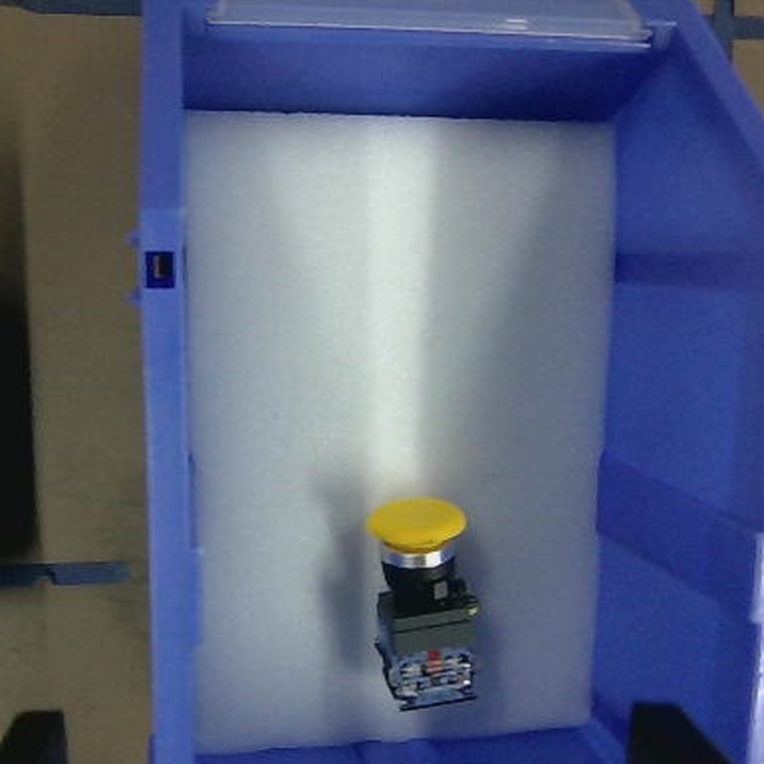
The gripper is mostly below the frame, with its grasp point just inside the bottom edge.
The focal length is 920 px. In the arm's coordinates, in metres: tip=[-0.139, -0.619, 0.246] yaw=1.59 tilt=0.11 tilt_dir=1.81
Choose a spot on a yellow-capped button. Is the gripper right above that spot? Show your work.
Yellow-capped button: at (421, 524)
Going straight down, the gripper lands at: (247, 496)
Error right in the image ≈ 0.066 m
Error up in the image ≈ -0.010 m
Image right, in the arm's axes = (cos(yaw), sin(yaw)) = (cos(1.59), sin(1.59)) = (-0.019, 1.000)
Image up, in the arm's axes = (-sin(yaw), cos(yaw)) = (-1.000, -0.019)
Move = error right × image right + error up × image up = 0.066 × (-0.019, 1.000) + (-0.010) × (-1.000, -0.019) = (0.009, 0.066) m
Goal = tip + move = (-0.139, -0.619) + (0.009, 0.066) = (-0.130, -0.553) m
Distance to move = √(0.009² + 0.066²) = 0.067 m
Lined up (within 0.02 m)? 0.067 ≥ 0.02, so no
